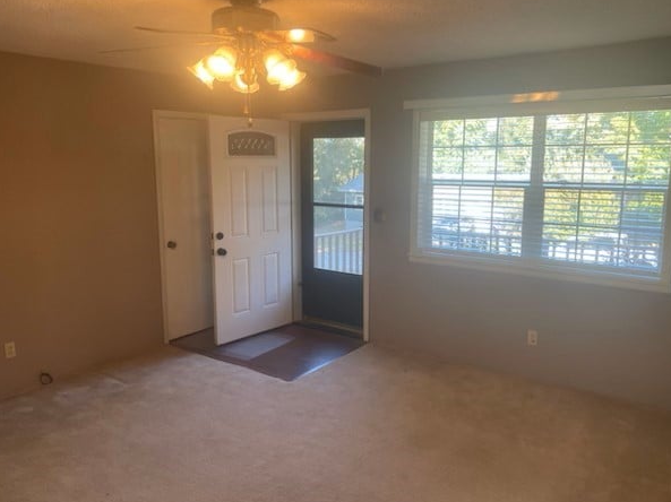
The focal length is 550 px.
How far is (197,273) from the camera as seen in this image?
15.9 ft

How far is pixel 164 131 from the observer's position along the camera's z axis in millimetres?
4406

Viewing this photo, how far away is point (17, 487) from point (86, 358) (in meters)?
1.53

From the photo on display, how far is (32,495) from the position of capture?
2.60 meters

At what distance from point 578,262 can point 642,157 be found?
76 centimetres

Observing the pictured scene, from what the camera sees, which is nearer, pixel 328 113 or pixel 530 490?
pixel 530 490

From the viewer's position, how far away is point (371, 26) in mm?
2812

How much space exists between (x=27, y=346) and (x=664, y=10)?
4.20 m

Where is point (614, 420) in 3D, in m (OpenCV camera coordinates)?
(1.67, 1.01, 3.29)

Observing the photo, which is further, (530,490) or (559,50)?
(559,50)

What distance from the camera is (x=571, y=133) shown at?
3540 mm

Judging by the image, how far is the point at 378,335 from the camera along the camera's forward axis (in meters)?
4.68

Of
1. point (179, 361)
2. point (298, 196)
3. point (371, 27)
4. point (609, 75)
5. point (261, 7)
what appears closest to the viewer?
point (261, 7)

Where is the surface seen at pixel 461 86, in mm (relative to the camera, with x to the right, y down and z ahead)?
(898, -1177, 3932)

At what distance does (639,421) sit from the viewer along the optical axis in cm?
328

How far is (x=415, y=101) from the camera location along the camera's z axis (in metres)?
4.13

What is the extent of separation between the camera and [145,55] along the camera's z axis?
362 cm

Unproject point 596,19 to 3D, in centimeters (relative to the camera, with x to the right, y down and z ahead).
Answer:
(129, -114, 270)

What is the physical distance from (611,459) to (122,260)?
139 inches

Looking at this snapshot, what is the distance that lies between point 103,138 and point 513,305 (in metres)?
3.20

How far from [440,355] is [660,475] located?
1.82m

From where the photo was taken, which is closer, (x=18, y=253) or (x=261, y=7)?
(x=261, y=7)

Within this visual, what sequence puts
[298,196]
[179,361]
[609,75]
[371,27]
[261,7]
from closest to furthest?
[261,7] < [371,27] < [609,75] < [179,361] < [298,196]
